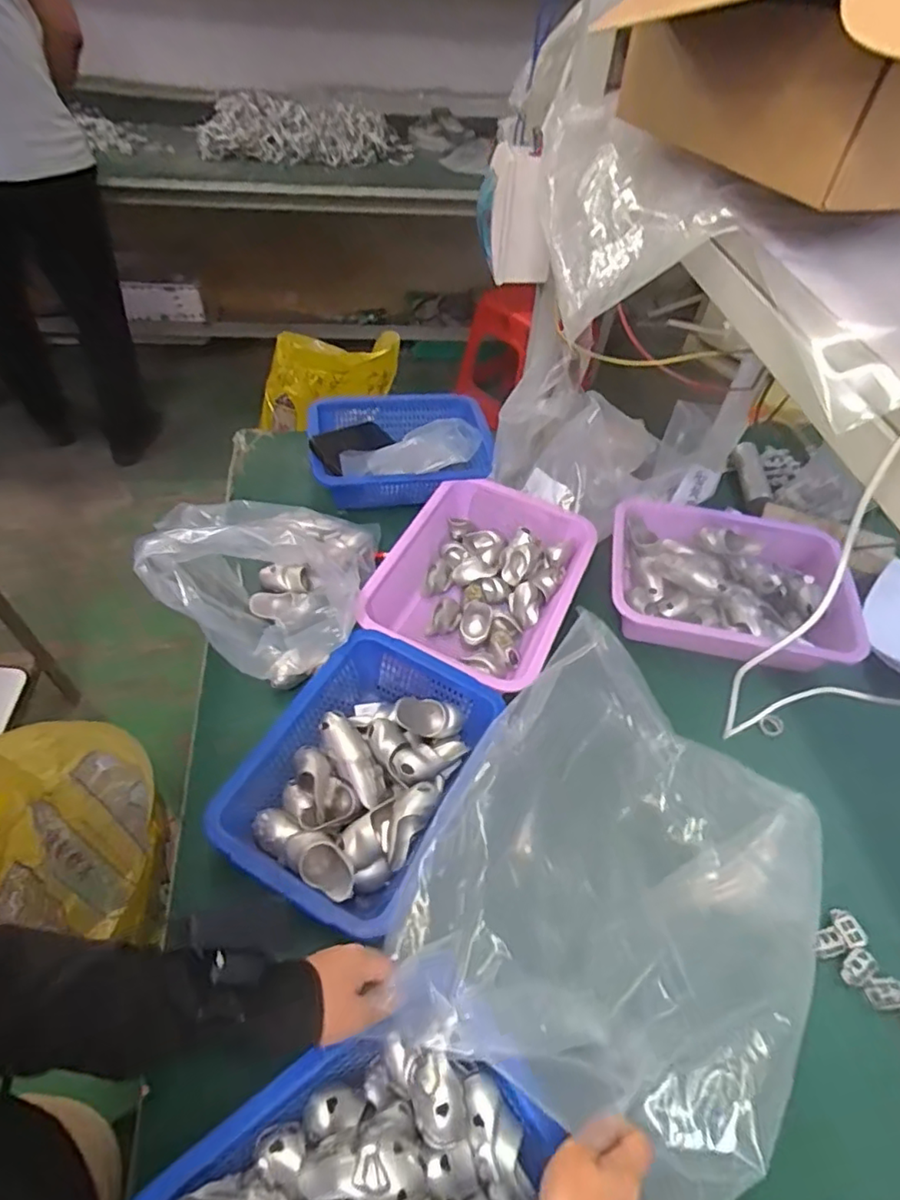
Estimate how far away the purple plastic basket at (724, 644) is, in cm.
80.7
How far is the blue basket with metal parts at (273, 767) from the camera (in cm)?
60.6
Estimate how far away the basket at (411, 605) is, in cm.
78.7
